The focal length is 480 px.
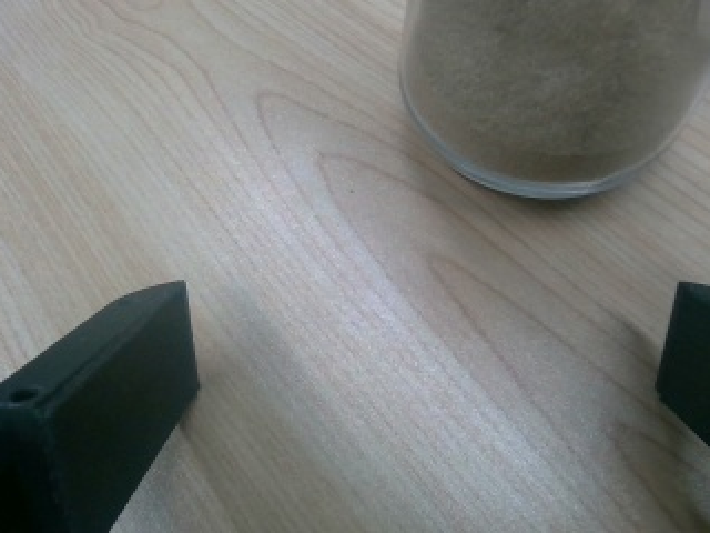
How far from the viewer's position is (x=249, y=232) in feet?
0.299

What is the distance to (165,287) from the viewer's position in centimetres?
6.5

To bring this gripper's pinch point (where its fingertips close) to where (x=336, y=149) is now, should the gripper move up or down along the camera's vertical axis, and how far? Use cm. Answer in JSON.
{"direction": "up", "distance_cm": 3.0}

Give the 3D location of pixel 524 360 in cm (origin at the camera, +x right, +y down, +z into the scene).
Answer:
(2.8, 1.5, 7.7)

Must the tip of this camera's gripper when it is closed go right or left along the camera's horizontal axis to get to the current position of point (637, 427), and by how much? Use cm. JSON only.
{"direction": "right", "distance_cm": 2.8}

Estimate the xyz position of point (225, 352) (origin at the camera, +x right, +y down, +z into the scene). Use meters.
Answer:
(-0.021, 0.014, 0.081)

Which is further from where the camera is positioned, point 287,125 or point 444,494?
point 287,125

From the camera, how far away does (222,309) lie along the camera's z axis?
0.276 ft

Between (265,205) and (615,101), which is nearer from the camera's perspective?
(615,101)

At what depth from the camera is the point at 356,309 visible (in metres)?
0.083

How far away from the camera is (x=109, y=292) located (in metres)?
0.087

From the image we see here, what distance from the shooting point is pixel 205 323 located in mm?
83

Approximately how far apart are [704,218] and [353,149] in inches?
2.72

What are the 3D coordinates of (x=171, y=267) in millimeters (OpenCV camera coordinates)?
(-33, 0, 89)

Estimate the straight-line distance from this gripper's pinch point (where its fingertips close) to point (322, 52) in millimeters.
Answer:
61

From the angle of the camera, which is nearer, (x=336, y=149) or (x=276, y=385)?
(x=276, y=385)

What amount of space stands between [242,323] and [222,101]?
0.053m

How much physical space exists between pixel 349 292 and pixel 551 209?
0.137ft

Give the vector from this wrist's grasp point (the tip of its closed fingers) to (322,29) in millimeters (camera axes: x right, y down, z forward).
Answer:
(-23, -64, 5)

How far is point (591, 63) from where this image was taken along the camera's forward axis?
64 mm

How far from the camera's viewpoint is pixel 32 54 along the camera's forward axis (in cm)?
11.7

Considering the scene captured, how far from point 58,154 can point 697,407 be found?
0.120 meters

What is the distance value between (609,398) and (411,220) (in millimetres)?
45

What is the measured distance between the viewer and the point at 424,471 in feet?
0.230

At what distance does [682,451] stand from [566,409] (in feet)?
0.057
